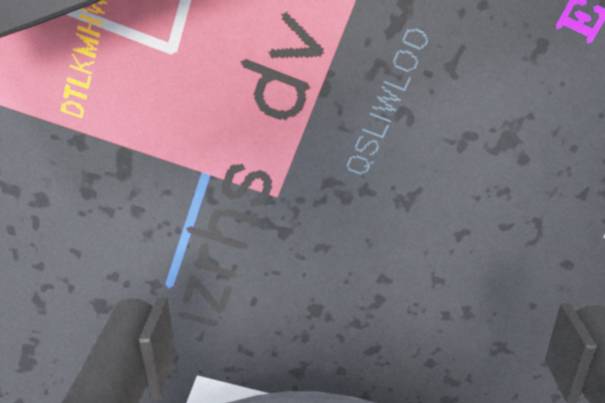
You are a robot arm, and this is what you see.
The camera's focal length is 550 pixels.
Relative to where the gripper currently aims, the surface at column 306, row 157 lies 2 cm to the left and 2 cm up.
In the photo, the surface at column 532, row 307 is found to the right of the gripper.
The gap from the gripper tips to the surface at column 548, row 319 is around 12 cm.
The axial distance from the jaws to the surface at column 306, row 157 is 6 cm.
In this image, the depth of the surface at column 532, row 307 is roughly 21 cm.
